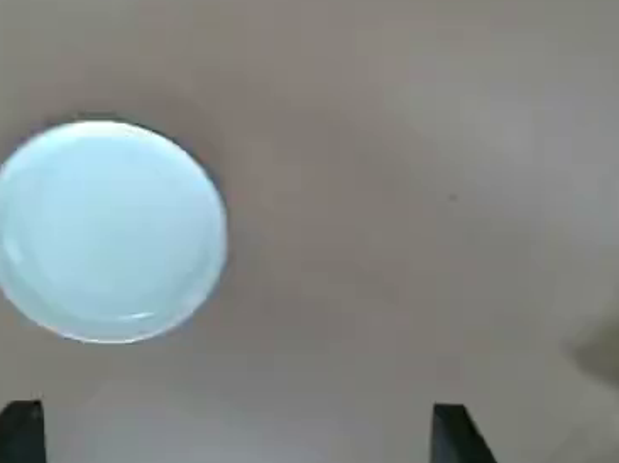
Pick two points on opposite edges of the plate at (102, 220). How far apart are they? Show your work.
Physical span ≈ 18.6 cm
Edges: (104, 120), (104, 342)
Apparent span = 342 - 120 = 222 px
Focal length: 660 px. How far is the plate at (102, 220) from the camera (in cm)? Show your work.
Depth = focal length × physical span / apparent span = 660 × 18.6 / 222 = 55.3 cm
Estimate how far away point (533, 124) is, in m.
0.546
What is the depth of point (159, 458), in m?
0.606
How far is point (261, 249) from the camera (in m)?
0.554
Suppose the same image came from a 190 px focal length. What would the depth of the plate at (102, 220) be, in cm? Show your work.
Depth = focal length × physical span / apparent span = 190 × 18.6 / 222 = 15.9 cm
